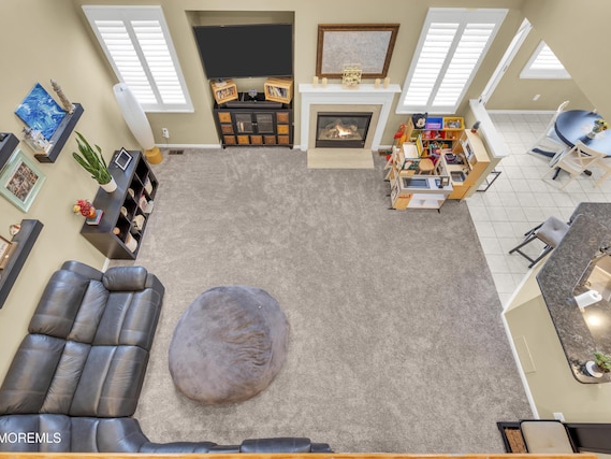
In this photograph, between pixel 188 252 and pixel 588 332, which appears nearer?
pixel 588 332

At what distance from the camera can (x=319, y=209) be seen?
4.81 m

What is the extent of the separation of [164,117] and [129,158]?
1012 millimetres

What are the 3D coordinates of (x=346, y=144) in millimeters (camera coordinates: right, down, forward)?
(677, -1416, 5406)

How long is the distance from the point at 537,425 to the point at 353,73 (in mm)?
4355

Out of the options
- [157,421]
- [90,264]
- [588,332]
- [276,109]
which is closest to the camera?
[588,332]

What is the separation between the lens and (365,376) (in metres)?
3.56

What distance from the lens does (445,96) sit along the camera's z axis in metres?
4.65

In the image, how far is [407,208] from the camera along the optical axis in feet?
15.9

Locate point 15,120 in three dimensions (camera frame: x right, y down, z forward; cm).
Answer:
(-276, -103, 300)

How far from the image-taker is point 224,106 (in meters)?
4.84

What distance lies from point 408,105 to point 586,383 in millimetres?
3802

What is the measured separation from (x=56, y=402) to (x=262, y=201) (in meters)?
3.24

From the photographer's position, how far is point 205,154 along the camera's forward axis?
5384 millimetres

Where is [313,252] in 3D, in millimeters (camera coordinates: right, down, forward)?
(99, 309, 4418)

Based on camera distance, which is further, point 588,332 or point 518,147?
point 518,147

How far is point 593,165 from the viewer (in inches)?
203

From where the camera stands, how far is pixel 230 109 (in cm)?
485

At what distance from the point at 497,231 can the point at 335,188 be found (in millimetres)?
2393

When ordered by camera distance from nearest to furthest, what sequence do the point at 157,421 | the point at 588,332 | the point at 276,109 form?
the point at 588,332 < the point at 157,421 < the point at 276,109

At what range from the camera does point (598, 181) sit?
5.05 m

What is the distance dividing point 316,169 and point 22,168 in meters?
3.67

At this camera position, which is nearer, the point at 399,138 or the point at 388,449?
the point at 388,449
